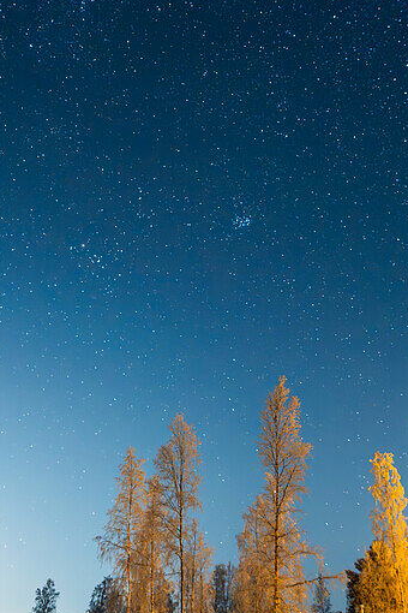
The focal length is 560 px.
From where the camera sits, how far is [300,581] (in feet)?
95.0

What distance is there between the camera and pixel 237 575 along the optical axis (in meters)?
64.6

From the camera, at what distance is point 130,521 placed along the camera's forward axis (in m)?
33.3

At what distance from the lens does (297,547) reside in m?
29.1

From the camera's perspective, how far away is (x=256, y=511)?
37098mm

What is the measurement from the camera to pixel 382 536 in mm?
36411

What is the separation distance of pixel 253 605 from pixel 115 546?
59.8ft

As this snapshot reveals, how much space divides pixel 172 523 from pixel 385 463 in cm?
1464

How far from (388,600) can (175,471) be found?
1665cm

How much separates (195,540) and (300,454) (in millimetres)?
13299

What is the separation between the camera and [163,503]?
32.0 meters

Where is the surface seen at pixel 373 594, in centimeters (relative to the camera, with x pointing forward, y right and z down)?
(3824, 1138, 1885)

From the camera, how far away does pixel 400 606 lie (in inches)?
1412

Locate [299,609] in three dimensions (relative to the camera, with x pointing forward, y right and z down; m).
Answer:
(29.72, 4.98, 15.32)

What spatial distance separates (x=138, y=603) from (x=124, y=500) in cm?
634

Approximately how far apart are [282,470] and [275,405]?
329 centimetres

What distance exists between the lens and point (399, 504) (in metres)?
36.4

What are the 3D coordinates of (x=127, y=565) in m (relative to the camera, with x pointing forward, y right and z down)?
(32.06, -4.05, 13.99)
